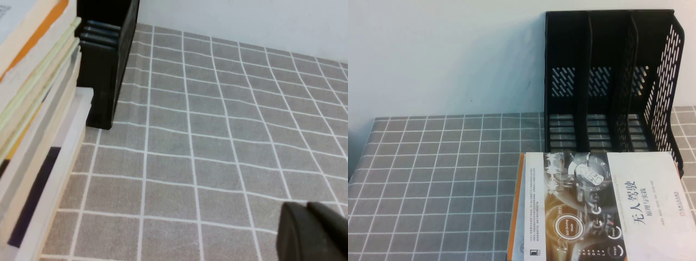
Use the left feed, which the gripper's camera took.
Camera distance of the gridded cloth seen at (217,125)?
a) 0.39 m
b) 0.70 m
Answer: a) 0.39 m
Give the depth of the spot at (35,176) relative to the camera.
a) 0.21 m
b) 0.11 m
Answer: a) 0.21 m
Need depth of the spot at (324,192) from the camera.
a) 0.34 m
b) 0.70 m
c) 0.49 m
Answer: a) 0.34 m
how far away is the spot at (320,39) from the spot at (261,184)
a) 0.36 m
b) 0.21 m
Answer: a) 0.36 m
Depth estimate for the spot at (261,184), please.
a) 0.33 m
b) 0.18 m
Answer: a) 0.33 m
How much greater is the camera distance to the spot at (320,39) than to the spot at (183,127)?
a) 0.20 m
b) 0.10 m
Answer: a) 0.20 m
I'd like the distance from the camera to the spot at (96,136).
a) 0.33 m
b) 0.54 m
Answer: a) 0.33 m
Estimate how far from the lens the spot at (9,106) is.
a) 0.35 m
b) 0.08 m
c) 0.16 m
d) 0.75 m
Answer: c) 0.16 m
